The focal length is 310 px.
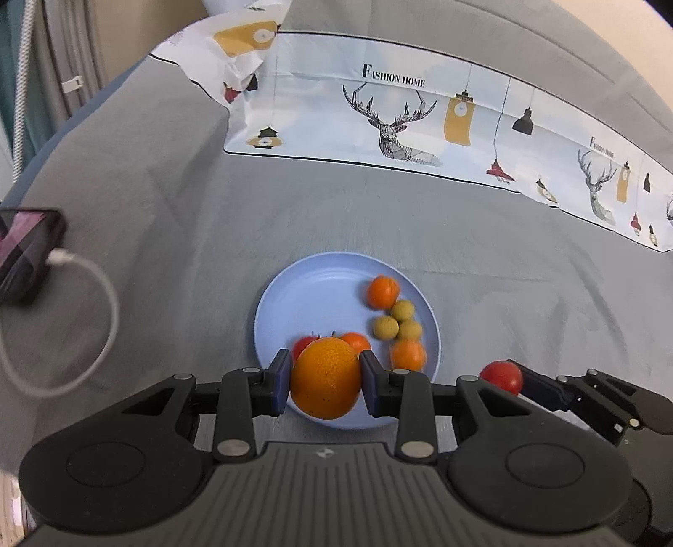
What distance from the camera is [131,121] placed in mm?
247

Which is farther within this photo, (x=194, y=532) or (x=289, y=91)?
(x=289, y=91)

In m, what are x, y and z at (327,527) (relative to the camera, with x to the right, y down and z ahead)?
(0.000, 0.040, 0.040)

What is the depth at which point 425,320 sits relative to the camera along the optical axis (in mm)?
336

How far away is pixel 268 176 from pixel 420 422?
43.8 cm

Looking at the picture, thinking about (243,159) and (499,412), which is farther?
(243,159)

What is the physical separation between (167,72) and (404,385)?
17.17 inches

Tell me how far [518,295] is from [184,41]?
622mm

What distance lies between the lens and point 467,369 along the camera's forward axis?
32.9 centimetres

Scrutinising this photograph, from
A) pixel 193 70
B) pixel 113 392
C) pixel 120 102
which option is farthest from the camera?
pixel 193 70

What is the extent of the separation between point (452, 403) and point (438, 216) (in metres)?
0.415

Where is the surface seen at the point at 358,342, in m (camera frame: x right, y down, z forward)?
(0.029, 0.059, 0.295)

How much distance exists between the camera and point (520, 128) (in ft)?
1.774

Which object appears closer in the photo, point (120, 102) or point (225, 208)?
point (120, 102)

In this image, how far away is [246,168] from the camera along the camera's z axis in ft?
1.473

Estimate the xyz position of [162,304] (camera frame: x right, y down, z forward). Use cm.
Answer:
(-16.4, 2.3, 27.8)

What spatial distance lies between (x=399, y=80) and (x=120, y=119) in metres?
0.490

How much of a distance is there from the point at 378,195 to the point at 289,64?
1.009ft

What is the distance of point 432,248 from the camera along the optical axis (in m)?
0.423

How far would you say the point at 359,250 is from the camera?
0.399 metres

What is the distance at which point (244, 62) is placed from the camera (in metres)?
0.424

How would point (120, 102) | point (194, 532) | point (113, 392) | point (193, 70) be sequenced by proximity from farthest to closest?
1. point (193, 70)
2. point (120, 102)
3. point (113, 392)
4. point (194, 532)

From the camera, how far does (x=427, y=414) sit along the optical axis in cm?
7.4
